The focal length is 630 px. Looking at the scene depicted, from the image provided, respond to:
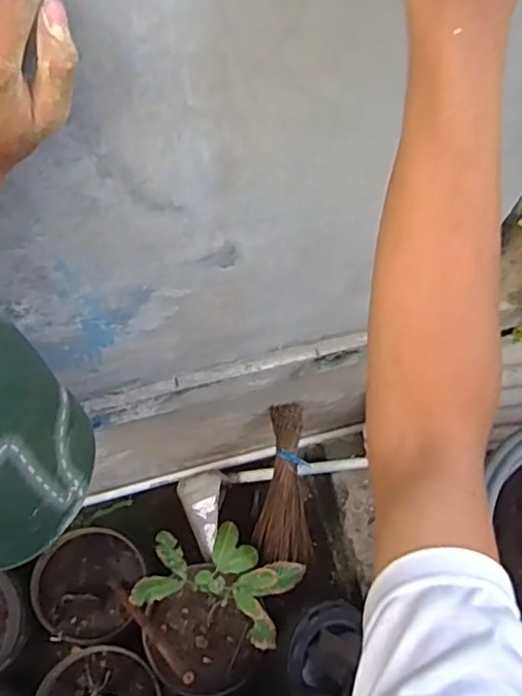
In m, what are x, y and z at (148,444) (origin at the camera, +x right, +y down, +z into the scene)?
(-0.229, 0.197, 1.258)

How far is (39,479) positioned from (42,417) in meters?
0.063

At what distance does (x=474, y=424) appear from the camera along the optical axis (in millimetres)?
346

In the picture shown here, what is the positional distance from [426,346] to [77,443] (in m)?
0.448

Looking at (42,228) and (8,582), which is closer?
(42,228)

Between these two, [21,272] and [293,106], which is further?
[21,272]

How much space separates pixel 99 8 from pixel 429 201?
0.206 m

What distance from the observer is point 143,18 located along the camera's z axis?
1.168ft

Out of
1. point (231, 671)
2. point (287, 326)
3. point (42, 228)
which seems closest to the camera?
point (42, 228)

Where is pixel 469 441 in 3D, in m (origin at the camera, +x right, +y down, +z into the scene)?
(0.114, 0.052, 0.344)

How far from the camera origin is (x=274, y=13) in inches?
14.90

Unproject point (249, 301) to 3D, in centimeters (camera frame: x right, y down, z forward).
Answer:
(-1.3, -5.3, 72.1)

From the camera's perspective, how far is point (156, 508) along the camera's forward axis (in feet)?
5.613

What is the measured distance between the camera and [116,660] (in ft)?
4.208

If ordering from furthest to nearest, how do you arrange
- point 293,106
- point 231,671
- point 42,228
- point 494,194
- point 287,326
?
point 231,671, point 287,326, point 42,228, point 293,106, point 494,194

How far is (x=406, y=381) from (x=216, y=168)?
244mm

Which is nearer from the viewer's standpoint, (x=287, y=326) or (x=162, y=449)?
(x=287, y=326)

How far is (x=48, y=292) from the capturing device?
23.40 inches

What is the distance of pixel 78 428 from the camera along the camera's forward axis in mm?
669

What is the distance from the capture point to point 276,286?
0.701m

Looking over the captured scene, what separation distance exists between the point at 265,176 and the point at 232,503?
48.31 inches

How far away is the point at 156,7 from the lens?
0.352 m

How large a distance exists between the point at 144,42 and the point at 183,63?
30 millimetres
